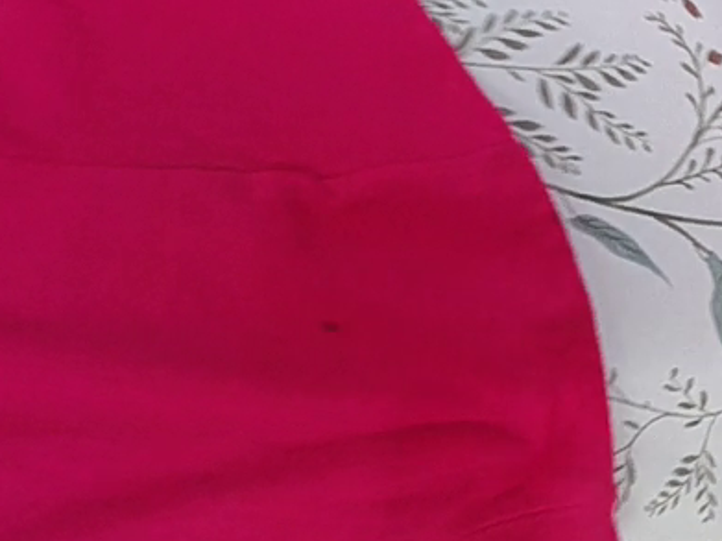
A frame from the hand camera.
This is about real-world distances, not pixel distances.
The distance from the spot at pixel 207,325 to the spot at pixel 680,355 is 153 millimeters.
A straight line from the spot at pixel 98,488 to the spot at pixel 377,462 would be 84 millimeters long.
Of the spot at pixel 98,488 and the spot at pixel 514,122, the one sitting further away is the spot at pixel 514,122.
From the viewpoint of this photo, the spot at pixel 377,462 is 175 millimeters away.
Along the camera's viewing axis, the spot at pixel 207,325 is 181 millimeters out.
